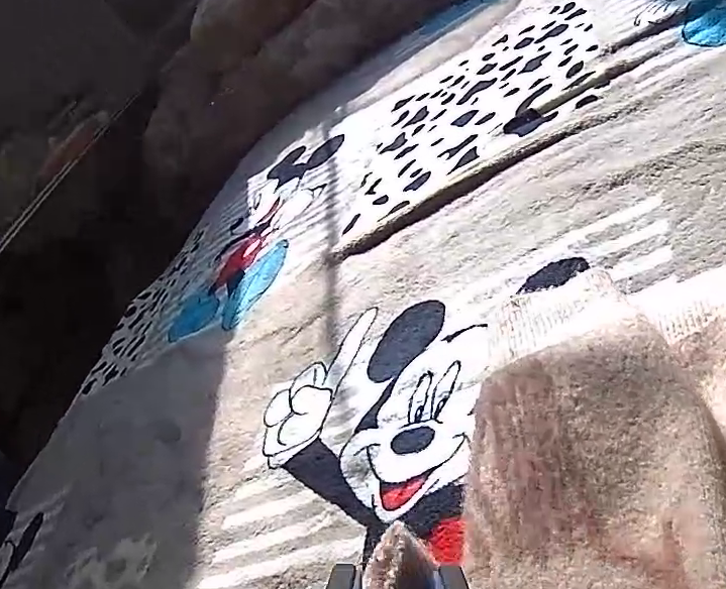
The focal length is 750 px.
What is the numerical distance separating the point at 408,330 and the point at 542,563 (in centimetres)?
24.6

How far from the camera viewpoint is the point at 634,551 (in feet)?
0.71

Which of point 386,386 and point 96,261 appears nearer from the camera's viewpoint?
point 386,386

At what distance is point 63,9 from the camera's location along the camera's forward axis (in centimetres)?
165.4

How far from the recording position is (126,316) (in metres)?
1.05

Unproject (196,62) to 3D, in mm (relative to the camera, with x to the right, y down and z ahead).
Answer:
(-323, -460, 1399)

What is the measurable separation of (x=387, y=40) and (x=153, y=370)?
65.0cm

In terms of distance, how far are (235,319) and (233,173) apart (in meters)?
0.56

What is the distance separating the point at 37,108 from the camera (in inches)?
73.43

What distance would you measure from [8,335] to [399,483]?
4.046ft

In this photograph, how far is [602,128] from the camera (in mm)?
481

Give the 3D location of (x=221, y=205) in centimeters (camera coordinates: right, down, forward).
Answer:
(-20.6, -13.3, 108.7)

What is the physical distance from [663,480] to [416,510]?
0.14 m

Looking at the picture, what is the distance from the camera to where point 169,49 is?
5.540 ft

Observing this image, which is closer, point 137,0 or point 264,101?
point 264,101

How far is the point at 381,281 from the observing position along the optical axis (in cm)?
53.7

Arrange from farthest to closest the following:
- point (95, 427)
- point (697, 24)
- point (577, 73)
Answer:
point (95, 427)
point (577, 73)
point (697, 24)

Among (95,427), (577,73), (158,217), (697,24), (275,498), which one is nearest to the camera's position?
(275,498)

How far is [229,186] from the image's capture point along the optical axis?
3.851ft

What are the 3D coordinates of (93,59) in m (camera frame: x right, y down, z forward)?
(-0.671, -0.607, 1.745)

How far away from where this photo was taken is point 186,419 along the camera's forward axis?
1.964 feet

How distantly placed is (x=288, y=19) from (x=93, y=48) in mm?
739

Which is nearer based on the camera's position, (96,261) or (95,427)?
(95,427)
